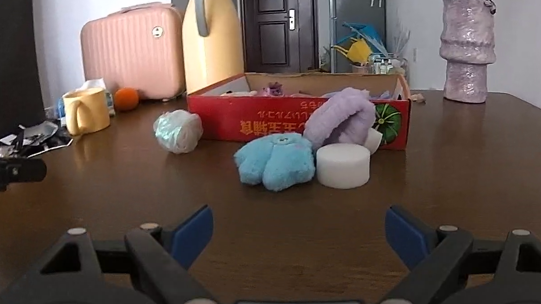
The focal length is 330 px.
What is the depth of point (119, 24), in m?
0.701
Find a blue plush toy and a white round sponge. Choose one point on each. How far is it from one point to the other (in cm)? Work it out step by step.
Blue plush toy: at (275, 160), depth ≈ 34.3 cm
White round sponge: at (342, 164), depth ≈ 33.3 cm
Difference across the image ≈ 6.8 cm
Depth difference = 34.3 - 33.3 = 1.0 cm
Total distance = √(difference across the image² + depth difference²) = √(6.8² + 1.0²) = 6.9 cm
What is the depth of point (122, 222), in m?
0.278
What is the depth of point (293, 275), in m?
0.219
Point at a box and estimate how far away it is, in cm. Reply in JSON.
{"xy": [230, 118], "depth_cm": 47.1}
